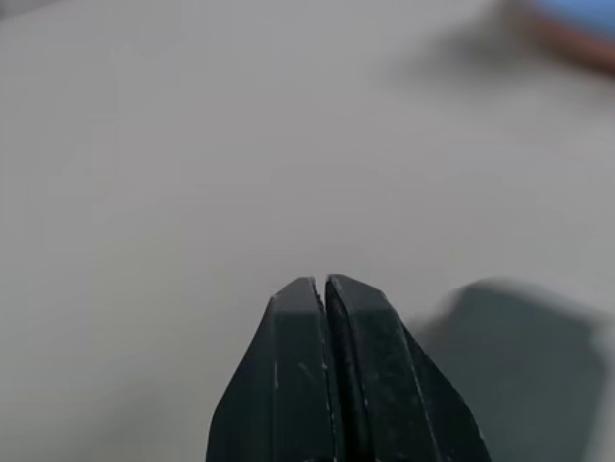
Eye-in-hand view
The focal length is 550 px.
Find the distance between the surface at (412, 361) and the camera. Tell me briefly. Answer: It's 7.0 cm away.
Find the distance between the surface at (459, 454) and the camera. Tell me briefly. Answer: It's 6.0 cm away.
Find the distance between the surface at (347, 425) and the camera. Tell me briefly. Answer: It's 6.4 cm away.
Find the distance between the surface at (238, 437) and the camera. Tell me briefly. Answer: It's 6.0 cm away.
